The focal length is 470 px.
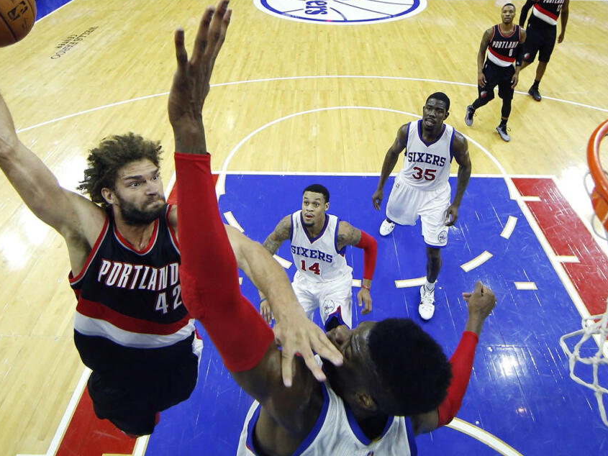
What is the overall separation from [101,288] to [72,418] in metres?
1.82

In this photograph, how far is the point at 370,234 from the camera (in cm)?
525

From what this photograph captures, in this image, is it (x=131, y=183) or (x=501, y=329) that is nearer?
(x=131, y=183)

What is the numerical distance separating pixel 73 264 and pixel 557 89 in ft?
28.5

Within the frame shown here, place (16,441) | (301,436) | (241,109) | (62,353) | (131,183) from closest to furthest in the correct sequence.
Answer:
(301,436)
(131,183)
(16,441)
(62,353)
(241,109)

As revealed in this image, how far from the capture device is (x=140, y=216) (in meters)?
2.36

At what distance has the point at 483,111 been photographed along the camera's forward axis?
7.69 meters

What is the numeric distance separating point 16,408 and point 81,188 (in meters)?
1.98

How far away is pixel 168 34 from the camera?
10408mm

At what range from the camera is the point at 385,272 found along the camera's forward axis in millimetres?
4741

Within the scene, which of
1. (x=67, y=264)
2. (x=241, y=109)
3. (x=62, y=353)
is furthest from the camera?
(x=241, y=109)

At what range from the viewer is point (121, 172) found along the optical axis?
2433mm

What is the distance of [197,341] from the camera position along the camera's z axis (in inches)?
119

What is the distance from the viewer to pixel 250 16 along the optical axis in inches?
455

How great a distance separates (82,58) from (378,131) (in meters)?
6.48

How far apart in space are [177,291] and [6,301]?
3.01m

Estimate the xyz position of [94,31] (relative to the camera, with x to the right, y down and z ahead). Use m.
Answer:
(-4.97, -4.67, 10.74)

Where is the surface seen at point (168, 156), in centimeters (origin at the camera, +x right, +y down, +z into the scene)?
(-192, -102, 649)

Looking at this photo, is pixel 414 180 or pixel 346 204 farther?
pixel 346 204

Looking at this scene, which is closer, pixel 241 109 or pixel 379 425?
pixel 379 425

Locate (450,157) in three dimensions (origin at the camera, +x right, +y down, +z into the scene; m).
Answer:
(1.36, -0.66, 4.37)

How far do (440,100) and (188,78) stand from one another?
3568 mm

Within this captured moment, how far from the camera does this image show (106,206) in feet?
8.14
